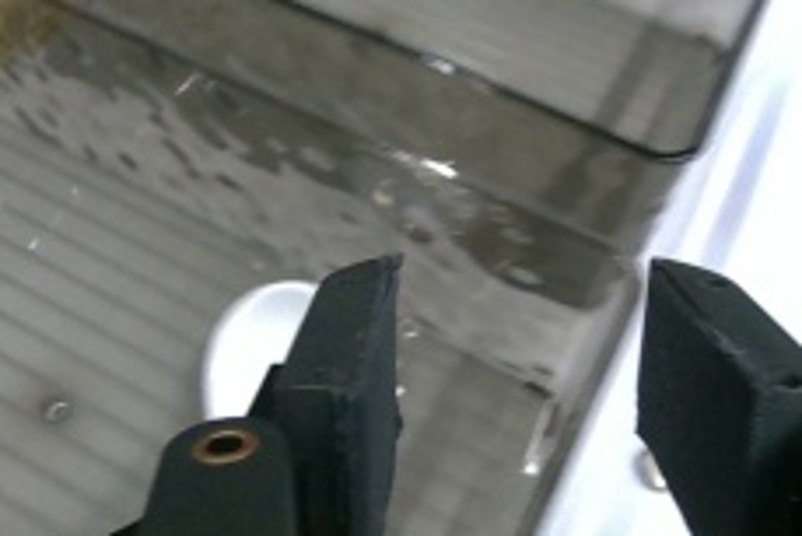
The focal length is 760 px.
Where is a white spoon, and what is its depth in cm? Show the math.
Position in the image: (257, 331)
Edge pixels: (203, 411), (289, 283)
Size in the image = √((289 − 203)² + (411 − 283)²) = 154 px
Real size ≈ 4.3 cm
Distance = focal length × real size ÷ size in the image = 760 × 4.3 ÷ 154 = 21.2 cm
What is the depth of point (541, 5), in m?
0.326
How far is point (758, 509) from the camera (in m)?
0.075
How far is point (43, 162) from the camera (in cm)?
26.1
